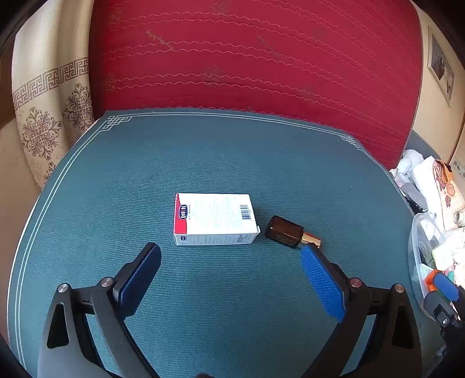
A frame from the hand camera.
the small white box vs the red quilted mattress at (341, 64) nearer = small white box
the small white box length estimate (inches) = 2.9
the small white box width (inches) = 1.9
